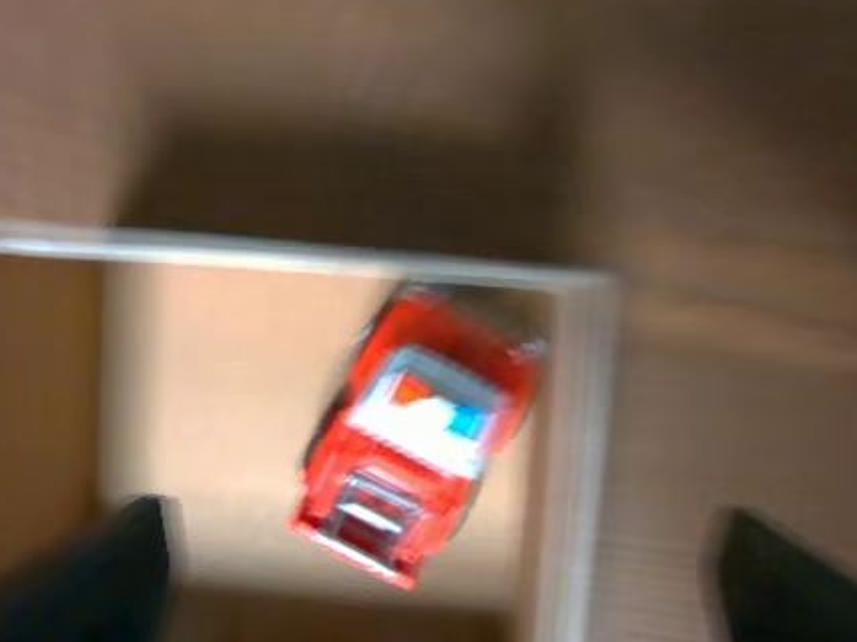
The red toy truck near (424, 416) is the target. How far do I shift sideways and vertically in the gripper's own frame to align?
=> 0.004m left; 0.043m down
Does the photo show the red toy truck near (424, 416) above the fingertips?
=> yes
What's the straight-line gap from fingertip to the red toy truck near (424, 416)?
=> roughly 0.112m
